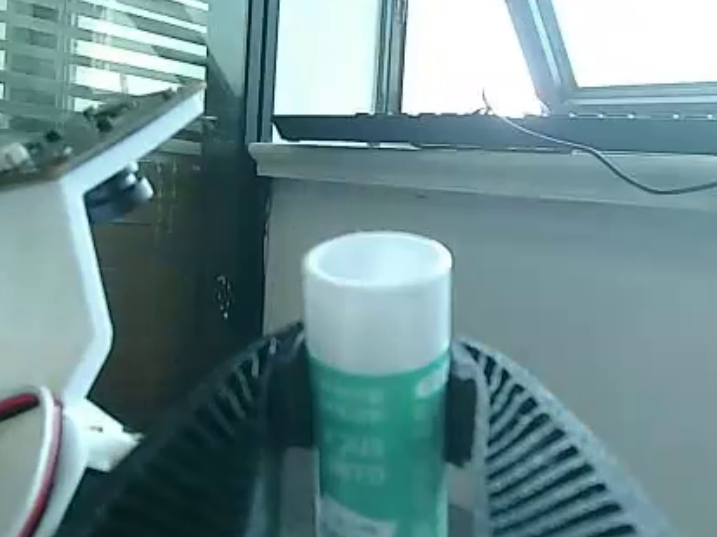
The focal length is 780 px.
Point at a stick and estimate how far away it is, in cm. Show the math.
Position in the image: (375, 426)
Edges: (313, 423), (445, 423)
Span in pixels = 445 − 313 = 132 px
Physical span ≈ 1.9 cm
Depth = focal length × physical span / span in pixels = 780 × 1.9 / 132 = 11.2 cm
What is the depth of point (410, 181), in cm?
60.2
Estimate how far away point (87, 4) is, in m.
0.69
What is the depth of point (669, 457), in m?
0.46
